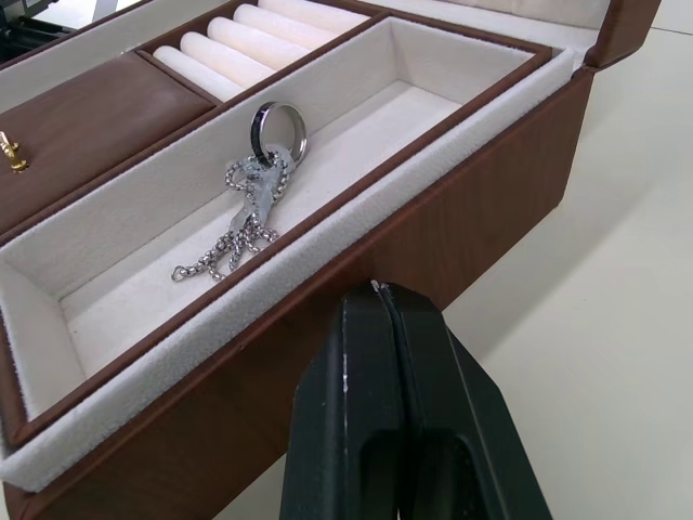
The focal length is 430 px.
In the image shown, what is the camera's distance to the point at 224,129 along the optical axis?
0.432 ft

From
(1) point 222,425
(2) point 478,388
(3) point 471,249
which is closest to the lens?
(2) point 478,388

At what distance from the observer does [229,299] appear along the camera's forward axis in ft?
0.27

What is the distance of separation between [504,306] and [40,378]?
0.13 meters

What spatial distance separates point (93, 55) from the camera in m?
0.22

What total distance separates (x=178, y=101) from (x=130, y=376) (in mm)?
99

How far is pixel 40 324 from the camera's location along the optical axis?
0.353 feet

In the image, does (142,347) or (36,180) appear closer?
(142,347)

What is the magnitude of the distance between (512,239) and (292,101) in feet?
0.29

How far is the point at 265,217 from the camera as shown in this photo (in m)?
0.12

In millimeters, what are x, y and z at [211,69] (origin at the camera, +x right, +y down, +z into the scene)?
(-51, -72, 162)

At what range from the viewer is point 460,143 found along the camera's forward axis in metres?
0.10

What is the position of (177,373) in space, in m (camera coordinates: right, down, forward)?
(-0.032, 0.022, 0.081)

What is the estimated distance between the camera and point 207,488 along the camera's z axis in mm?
101

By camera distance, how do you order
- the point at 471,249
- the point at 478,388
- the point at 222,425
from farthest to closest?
the point at 471,249
the point at 222,425
the point at 478,388

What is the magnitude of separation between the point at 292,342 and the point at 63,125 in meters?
0.12

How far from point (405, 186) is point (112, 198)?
0.279 ft

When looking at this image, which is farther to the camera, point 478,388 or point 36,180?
point 36,180

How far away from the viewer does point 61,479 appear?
7.5 cm

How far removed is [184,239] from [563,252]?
12.5 cm

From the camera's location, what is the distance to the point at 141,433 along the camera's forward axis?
79 millimetres

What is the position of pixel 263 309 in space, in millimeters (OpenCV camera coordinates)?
(-17, 11, 87)

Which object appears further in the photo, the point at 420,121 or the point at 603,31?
the point at 420,121
